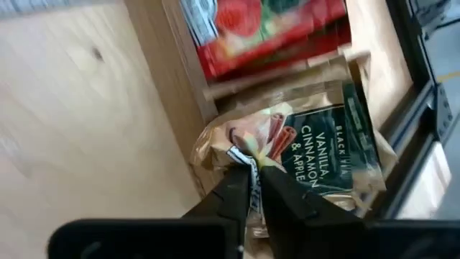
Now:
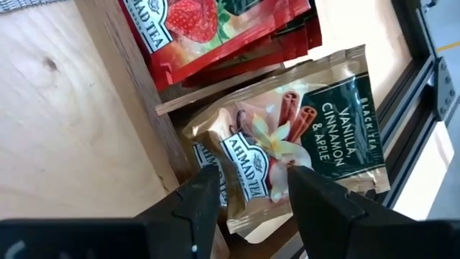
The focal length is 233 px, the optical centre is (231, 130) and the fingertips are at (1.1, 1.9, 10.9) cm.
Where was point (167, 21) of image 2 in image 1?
[216, 20]
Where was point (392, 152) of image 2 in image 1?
[394, 170]
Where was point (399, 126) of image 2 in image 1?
[402, 143]
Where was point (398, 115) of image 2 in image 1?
[401, 132]
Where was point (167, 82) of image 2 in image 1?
[211, 73]
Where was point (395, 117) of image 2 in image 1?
[398, 134]
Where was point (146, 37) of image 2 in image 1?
[195, 32]
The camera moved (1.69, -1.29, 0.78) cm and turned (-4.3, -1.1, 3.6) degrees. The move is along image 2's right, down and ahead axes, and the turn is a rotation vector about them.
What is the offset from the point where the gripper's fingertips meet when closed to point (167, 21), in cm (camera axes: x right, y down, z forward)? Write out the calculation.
Same point in image 1: (216, 20)
Lens distortion: small
Corrected for the turn = (216, 20) rotated by (4.3, 1.1, -3.6) degrees = (212, -1)
Shift in x = 212 - 167 = 45 px
Pixels from centre = 212 - 231 = -19 px
Depth = (focal length * move right - pixels from centre * move ahead) / shift = (233 * 1.69 - (-19) * 0.78) / 45 = (393.77 - (-14.82)) / 45 = 408.59 / 45 = 9.1 cm
Right of the camera = (x - centre x) * depth / focal length = (167 - 231) * 9.1 / 233 = -2.5 cm
Down from the camera = (y - centre y) * depth / focal length = (21 - 130) * 9.1 / 233 = -4.3 cm
From the fingertips = (right, down, depth) - fingertips = (-2.5, -4.3, 9.1) - (1.1, 1.9, 10.9) = (-3.6, -6.2, -1.8) cm
Between the fingers? no
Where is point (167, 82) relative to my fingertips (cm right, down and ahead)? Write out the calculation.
Same point in image 1: (211, 73)
Lens distortion: small
Corrected for the turn = (211, 73) rotated by (4.3, 1.1, -3.6) degrees = (211, 55)
Shift in x = 211 - 167 = 44 px
Pixels from centre = 211 - 231 = -20 px
Depth = (focal length * move right - pixels from centre * move ahead) / shift = (233 * 1.69 - (-20) * 0.78) / 44 = (393.77 - (-15.6)) / 44 = 409.37 / 44 = 9.3 cm
Right of the camera = (x - centre x) * depth / focal length = (167 - 231) * 9.3 / 233 = -2.6 cm
Down from the camera = (y - centre y) * depth / focal length = (82 - 130) * 9.3 / 233 = -1.9 cm
From the fingertips = (right, down, depth) - fingertips = (-2.6, -1.9, 9.3) - (1.1, 1.9, 10.9) = (-3.7, -3.8, -1.6) cm
Between the fingers? no
